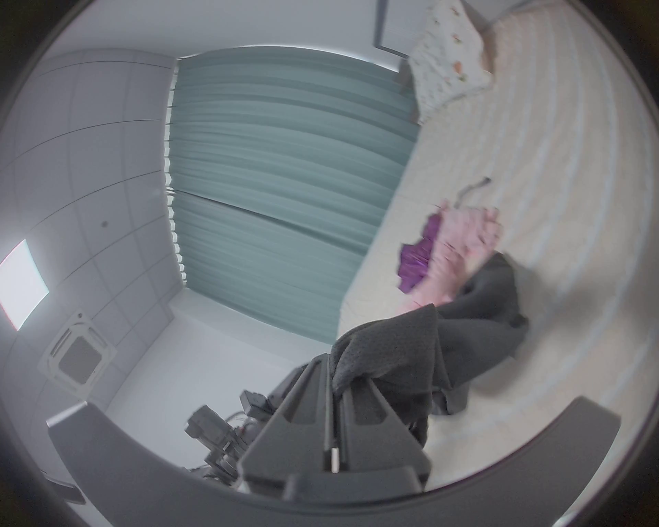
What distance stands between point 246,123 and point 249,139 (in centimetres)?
15.9

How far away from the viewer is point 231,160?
145.5 centimetres

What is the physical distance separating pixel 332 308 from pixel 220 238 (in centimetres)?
165.4

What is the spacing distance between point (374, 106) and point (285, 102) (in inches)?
28.92

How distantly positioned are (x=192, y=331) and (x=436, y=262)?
3.40 meters

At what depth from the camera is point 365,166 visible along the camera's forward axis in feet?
4.44

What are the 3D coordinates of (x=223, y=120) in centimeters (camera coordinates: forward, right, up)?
(124.1, -100.4, 136.2)

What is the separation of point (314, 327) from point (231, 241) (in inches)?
64.53

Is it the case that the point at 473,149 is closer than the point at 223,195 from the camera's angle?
Yes

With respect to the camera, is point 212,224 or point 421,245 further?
point 212,224

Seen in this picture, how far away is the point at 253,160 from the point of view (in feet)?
4.72

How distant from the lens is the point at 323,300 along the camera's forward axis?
2197mm

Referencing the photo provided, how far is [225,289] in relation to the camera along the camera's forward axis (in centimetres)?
242.8

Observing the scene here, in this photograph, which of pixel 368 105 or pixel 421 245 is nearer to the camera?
pixel 421 245

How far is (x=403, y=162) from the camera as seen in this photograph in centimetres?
128.5

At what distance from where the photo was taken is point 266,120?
1232 mm

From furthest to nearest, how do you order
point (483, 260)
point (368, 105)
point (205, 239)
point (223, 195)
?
point (205, 239)
point (223, 195)
point (368, 105)
point (483, 260)

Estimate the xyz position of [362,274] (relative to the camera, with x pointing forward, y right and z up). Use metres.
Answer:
(1.340, 0.253, -0.079)

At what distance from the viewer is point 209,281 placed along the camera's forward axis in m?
2.42

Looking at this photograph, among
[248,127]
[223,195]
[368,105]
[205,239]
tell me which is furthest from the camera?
[205,239]

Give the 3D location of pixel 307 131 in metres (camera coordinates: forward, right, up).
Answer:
(1.260, -0.179, 1.090)

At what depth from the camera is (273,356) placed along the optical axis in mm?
2355

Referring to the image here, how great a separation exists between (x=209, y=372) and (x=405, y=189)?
318.3cm
